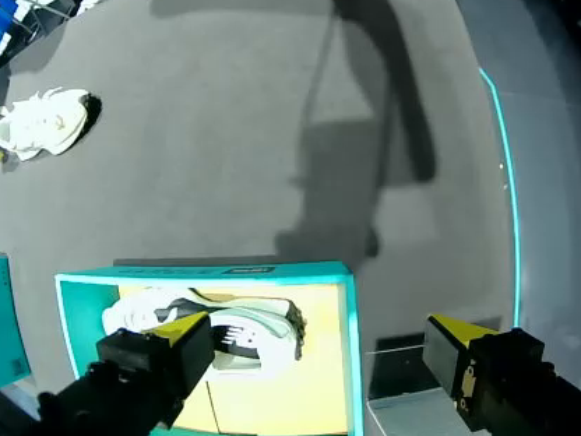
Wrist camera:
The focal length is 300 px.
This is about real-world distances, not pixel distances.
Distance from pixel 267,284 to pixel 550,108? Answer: 182.8 centimeters
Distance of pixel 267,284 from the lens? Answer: 26.3 centimeters
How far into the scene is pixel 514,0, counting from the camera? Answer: 115.6 centimeters
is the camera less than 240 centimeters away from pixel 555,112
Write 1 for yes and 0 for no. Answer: 1
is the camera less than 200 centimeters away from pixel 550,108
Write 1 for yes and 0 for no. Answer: 1
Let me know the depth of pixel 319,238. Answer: 40.1 centimeters
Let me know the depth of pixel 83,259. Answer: 43.6 centimeters
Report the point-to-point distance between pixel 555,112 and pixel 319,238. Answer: 172.2 centimeters
